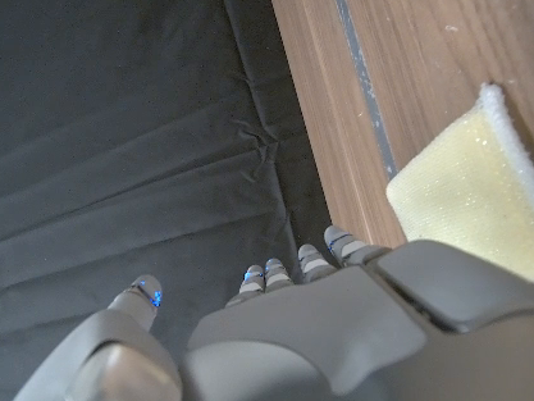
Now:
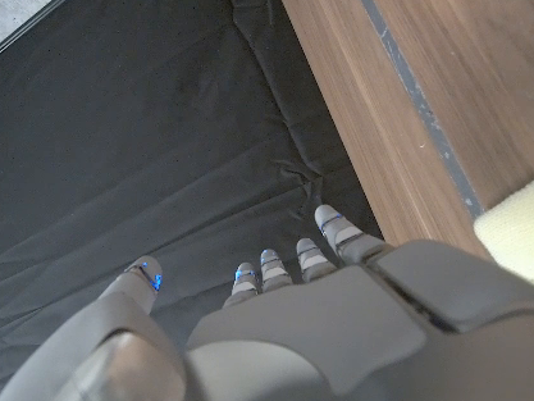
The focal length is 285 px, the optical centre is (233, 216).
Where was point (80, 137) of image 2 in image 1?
[25, 68]
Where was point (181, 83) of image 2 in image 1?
[143, 24]
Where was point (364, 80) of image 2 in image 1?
[320, 44]
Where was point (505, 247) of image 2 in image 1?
[405, 207]
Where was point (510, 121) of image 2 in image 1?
[423, 90]
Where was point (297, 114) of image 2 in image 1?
[260, 75]
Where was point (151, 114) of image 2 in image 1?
[108, 53]
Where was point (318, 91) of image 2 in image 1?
[283, 54]
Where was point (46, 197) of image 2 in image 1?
out of view
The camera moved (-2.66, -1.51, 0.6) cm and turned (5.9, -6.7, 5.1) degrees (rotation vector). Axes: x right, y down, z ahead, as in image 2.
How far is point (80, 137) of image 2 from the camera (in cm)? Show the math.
Same point in image 1: (25, 68)
Lens distortion: small, but non-square pixels can throw off triangulation
Depth ≈ 68.5 cm
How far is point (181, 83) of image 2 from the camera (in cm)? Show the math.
Same point in image 1: (143, 24)
Lens distortion: small, but non-square pixels can throw off triangulation
Depth ≈ 62.3 cm
